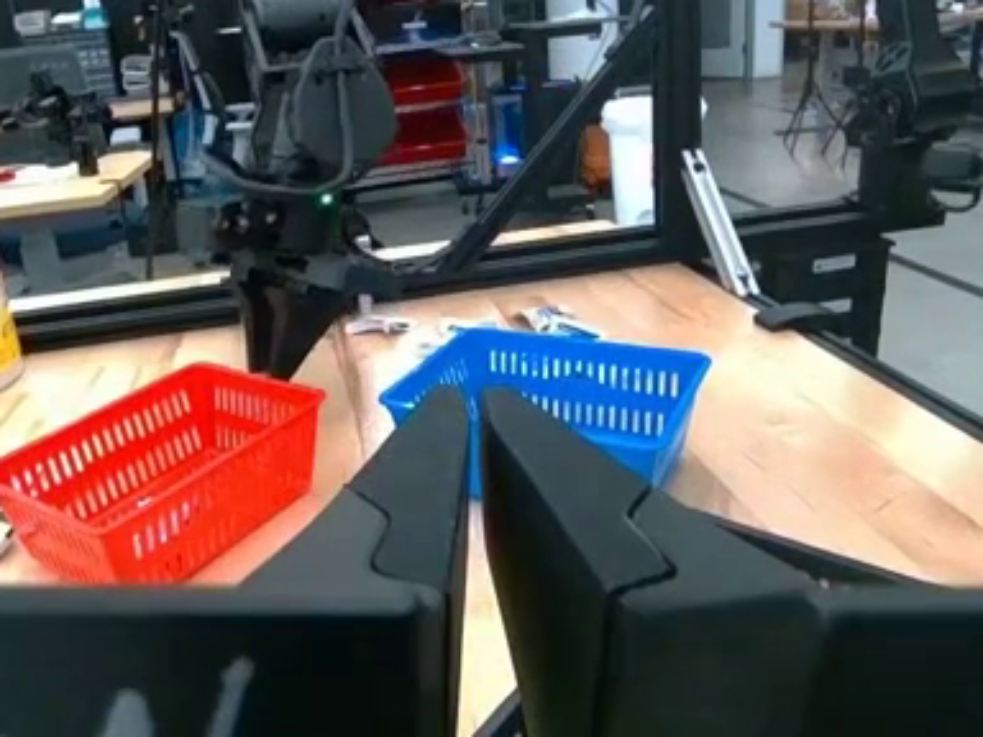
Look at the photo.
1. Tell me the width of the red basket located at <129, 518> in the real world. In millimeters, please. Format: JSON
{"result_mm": 157}
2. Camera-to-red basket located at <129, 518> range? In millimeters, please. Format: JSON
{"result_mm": 366}
